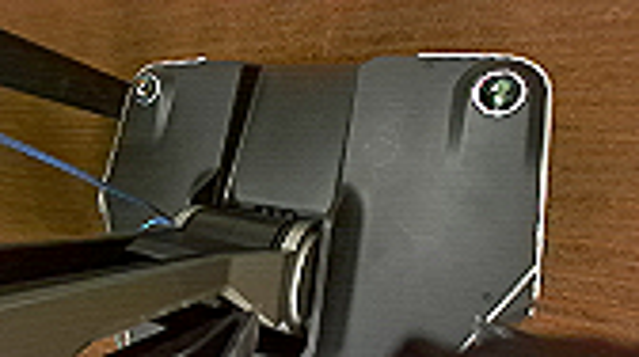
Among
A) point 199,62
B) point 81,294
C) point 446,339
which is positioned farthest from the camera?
point 199,62

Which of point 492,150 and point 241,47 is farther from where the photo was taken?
point 241,47

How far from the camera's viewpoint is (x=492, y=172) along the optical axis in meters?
0.396

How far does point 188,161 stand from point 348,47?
16.36 inches

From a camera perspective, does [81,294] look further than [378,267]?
No

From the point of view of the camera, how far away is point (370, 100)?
456 millimetres

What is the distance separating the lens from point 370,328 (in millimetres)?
399

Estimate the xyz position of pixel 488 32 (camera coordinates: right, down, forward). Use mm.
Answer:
(320, -275, 646)

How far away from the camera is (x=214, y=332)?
10.6cm

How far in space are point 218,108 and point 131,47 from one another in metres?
0.588

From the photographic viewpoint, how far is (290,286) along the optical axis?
1.159ft

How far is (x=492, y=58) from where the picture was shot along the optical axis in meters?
0.407

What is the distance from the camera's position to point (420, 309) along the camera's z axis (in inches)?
15.42

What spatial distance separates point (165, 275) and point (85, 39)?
1088 millimetres

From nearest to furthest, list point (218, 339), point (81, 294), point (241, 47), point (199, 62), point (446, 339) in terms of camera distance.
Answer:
point (218, 339)
point (81, 294)
point (446, 339)
point (199, 62)
point (241, 47)

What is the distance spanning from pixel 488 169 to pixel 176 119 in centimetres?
47.1

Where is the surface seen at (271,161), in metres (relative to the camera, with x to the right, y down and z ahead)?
(-0.071, -0.025, 0.525)

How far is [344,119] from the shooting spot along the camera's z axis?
50.5 cm

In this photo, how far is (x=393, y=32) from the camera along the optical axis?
70.4cm

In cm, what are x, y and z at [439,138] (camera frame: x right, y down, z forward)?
(14.7, -4.8, 42.0)

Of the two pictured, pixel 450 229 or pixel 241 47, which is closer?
pixel 450 229

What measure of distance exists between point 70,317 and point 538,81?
0.467 meters

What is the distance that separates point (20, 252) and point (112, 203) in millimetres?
398
